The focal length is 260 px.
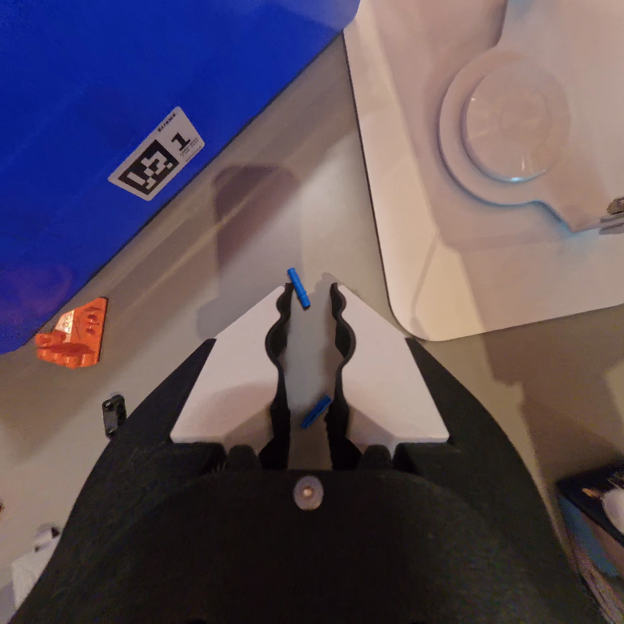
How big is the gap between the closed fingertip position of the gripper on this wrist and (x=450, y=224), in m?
0.09

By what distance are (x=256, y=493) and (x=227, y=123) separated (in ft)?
0.51

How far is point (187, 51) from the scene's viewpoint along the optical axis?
0.08 m

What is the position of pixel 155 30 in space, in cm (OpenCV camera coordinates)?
(-4.2, -7.6, 7.1)

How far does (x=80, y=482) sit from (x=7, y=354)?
8.6 centimetres

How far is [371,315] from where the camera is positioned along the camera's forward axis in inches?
4.20

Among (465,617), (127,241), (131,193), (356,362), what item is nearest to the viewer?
(465,617)

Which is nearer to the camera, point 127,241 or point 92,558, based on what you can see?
point 92,558

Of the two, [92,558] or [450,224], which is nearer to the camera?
[92,558]

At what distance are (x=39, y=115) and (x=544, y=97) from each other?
0.22m

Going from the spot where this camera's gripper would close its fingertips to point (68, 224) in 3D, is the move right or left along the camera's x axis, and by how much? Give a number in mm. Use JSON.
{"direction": "left", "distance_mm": 96}

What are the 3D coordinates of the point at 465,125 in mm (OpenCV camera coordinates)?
(84, -102, 143)

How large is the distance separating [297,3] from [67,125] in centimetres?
9.7

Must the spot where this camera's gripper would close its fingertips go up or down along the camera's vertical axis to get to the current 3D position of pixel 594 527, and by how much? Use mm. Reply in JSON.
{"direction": "down", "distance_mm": 137}

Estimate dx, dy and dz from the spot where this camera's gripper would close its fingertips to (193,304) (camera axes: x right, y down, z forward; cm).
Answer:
(-7.0, 1.0, 0.1)

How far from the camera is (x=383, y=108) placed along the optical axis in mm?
148

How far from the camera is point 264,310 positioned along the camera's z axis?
0.11m

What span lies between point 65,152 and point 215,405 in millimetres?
88

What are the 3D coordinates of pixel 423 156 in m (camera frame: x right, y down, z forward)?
(0.064, -0.089, 0.151)

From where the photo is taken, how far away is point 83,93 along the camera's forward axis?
6.9 centimetres

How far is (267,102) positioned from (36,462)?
0.25 meters

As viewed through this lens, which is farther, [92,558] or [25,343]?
[25,343]

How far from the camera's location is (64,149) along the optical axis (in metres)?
0.08

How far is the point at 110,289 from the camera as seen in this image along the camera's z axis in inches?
5.93

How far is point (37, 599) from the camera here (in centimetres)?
4.0

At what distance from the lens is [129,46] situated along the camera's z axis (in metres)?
0.07

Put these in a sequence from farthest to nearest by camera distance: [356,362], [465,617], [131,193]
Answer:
[131,193], [356,362], [465,617]
